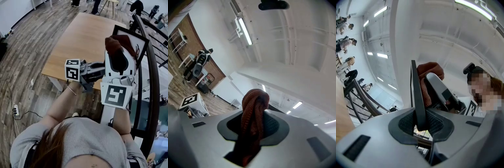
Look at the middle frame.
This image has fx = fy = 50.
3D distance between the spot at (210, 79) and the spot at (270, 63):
3.81 m.
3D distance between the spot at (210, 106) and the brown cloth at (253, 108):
2.68 m.
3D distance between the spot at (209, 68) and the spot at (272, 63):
3.73 m.
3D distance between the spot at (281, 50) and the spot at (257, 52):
1.29 m.
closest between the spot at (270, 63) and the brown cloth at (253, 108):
The brown cloth at (253, 108).
